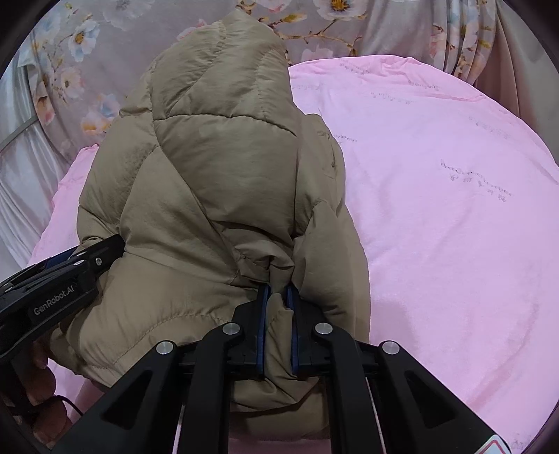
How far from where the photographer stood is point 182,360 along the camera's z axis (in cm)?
6.2

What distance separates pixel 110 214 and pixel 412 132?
0.35m

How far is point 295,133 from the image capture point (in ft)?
0.32

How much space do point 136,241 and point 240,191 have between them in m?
0.07

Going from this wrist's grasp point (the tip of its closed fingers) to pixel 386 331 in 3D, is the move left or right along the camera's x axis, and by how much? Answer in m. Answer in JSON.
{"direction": "right", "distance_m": 0.060}

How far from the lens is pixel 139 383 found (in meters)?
0.04

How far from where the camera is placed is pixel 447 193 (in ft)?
0.51

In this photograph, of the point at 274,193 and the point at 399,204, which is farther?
the point at 399,204

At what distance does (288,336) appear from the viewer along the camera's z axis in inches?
3.14

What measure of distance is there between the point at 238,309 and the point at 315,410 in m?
0.06

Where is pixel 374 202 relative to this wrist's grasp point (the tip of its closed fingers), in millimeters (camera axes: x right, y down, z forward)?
(77, -64, 39)

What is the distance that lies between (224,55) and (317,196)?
0.09 meters

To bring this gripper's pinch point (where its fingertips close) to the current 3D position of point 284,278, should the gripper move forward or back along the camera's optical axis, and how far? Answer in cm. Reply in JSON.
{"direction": "back", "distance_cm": 2.7}

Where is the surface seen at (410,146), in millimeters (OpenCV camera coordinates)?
(158, -107, 213)

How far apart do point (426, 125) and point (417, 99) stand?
0.523ft

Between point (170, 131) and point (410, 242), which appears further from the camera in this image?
point (410, 242)

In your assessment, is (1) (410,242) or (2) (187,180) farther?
(1) (410,242)

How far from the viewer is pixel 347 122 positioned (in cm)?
28.0

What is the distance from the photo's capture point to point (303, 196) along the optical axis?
94 mm

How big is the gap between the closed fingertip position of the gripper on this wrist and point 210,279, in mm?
45

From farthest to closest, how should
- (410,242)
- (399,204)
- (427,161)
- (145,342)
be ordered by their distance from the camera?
1. (427,161)
2. (399,204)
3. (410,242)
4. (145,342)

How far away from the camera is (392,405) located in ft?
0.14

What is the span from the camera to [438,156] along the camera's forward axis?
0.628 feet

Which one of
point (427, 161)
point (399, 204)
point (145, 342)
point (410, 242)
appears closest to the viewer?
point (145, 342)

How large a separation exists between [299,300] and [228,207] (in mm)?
51

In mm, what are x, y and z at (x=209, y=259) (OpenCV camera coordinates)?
(-36, 12, 105)

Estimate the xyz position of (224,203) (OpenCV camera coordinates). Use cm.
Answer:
(-2.5, -1.4, 9.2)
